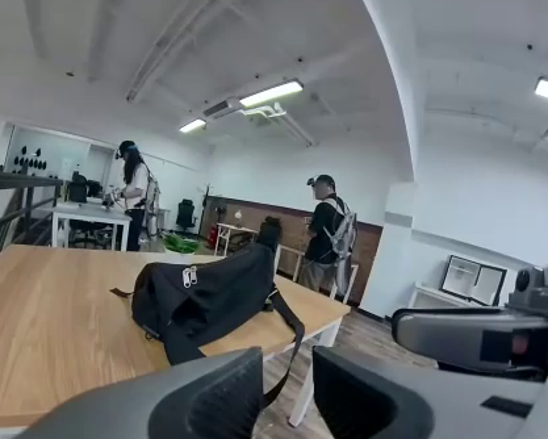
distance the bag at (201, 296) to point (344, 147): 373 centimeters.
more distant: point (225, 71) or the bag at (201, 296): Point (225, 71).
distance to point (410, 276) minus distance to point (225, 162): -312 centimeters.
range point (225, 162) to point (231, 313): 556 centimeters.
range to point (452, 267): 189 centimeters.
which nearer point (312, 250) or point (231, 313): Point (231, 313).
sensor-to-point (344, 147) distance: 346 centimeters.
